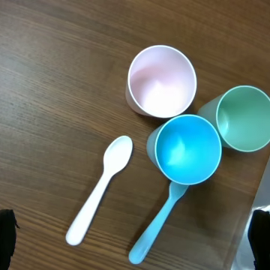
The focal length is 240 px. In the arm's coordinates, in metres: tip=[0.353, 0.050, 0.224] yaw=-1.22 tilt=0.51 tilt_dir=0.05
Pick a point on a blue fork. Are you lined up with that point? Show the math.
Blue fork: at (155, 220)
Where the gripper would land: (104, 166)
Gap right in the picture ≈ 0.071 m
Gap up in the picture ≈ -0.076 m
Picture right, in the arm's axes = (cos(yaw), sin(yaw)) = (cos(-1.22), sin(-1.22)) = (0.344, -0.939)
Picture up, in the arm's axes = (-sin(yaw), cos(yaw)) = (0.939, 0.344)
Move = gap right × picture right + gap up × picture up = 0.071 × (0.344, -0.939) + (-0.076) × (0.939, 0.344) = (-0.047, -0.093) m
Target = tip + move = (0.353, 0.050) + (-0.047, -0.093) = (0.306, -0.043) m
Length of the move = √((-0.047)² + (-0.093)²) = 0.104 m
Lined up (within 0.02 m)? 0.104 ≥ 0.02, so no
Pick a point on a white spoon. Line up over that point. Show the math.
White spoon: at (100, 190)
Where the gripper would land: (104, 166)
Gap right in the picture ≈ -0.005 m
Gap up in the picture ≈ -0.032 m
Picture right, in the arm's axes = (cos(yaw), sin(yaw)) = (cos(-1.22), sin(-1.22)) = (0.344, -0.939)
Picture up, in the arm's axes = (-sin(yaw), cos(yaw)) = (0.939, 0.344)
Move = gap right × picture right + gap up × picture up = -0.005 × (0.344, -0.939) + (-0.032) × (0.939, 0.344) = (-0.032, -0.006) m
Target = tip + move = (0.353, 0.050) + (-0.032, -0.006) = (0.321, 0.044) m
Length of the move = √((-0.032)² + (-0.006)²) = 0.033 m
Lined up before moving (within 0.02 m)? 0.033 ≥ 0.02, so no
